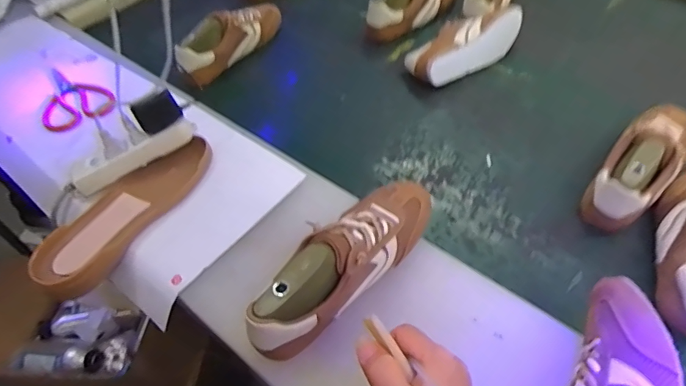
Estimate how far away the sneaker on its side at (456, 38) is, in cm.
83.1
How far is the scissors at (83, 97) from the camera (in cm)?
75.6
